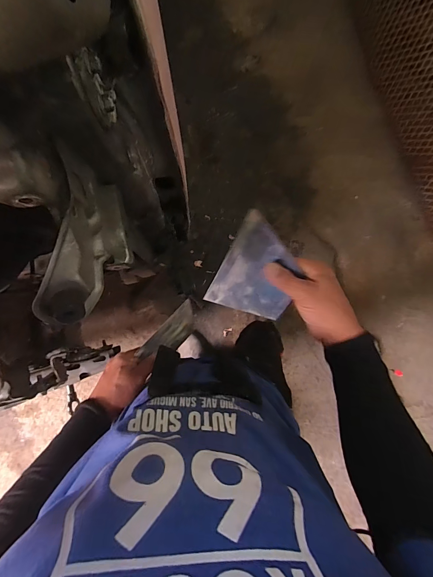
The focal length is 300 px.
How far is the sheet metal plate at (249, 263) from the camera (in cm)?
38.6
